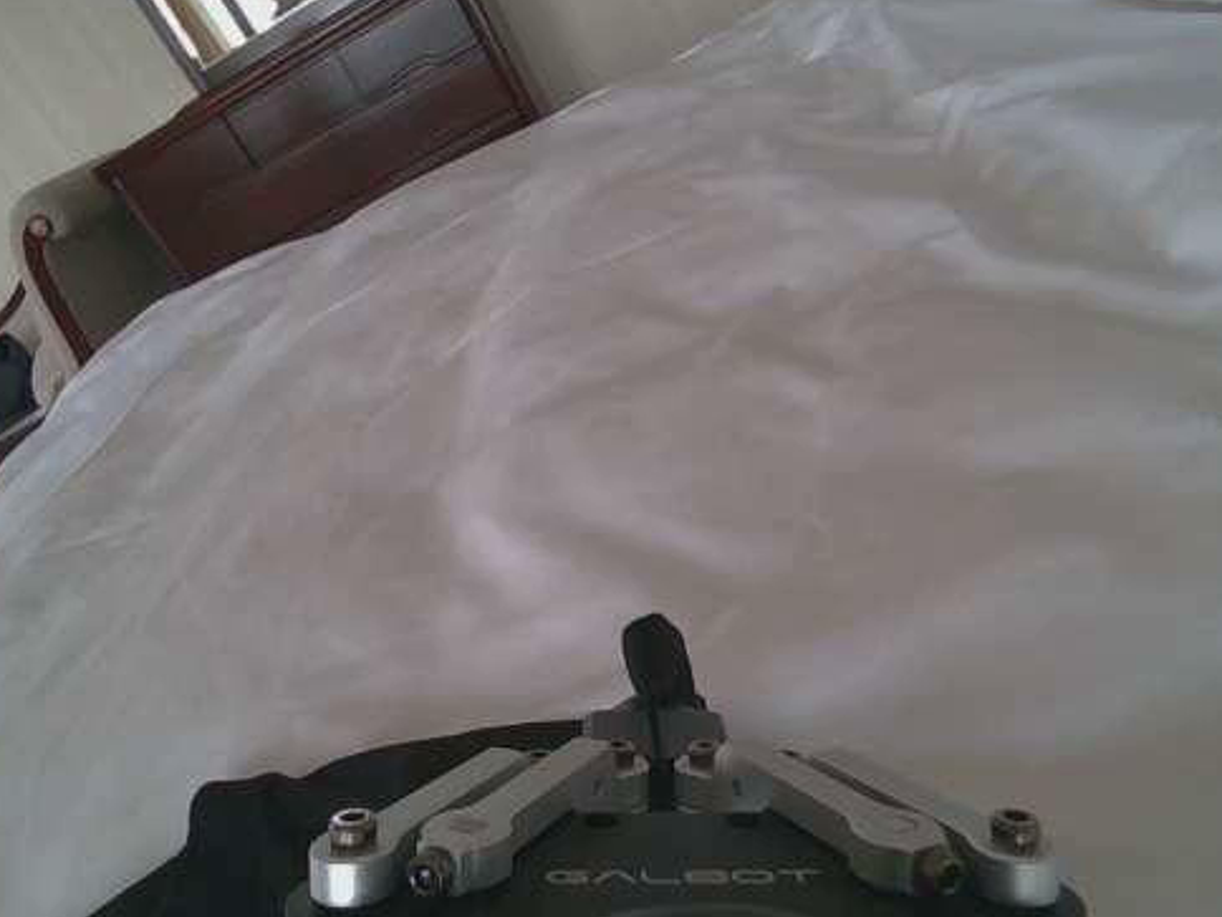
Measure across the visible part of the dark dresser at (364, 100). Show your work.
Real size ≈ 111.9 cm
Endpoints: (134, 217), (497, 33)
Apparent size = √((497 − 134)² + (217 − 33)²) = 407 px
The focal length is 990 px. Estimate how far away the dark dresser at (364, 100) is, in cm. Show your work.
Depth = focal length × real size / apparent size = 990 × 111.9 / 407 = 272.2 cm
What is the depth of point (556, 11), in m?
2.935
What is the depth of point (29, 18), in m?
2.892
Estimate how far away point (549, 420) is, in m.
0.454
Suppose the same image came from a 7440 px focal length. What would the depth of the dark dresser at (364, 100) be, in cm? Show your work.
Depth = focal length × real size / apparent size = 7440 × 111.9 / 407 = 2045.5 cm
